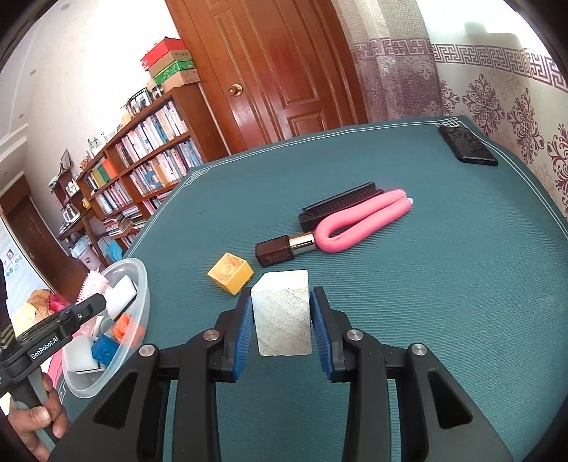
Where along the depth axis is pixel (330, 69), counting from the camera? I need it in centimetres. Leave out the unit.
80.9
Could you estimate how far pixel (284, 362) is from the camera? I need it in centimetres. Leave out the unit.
14.2
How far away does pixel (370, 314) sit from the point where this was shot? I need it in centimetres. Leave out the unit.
14.6
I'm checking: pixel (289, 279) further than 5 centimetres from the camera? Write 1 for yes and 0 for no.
1
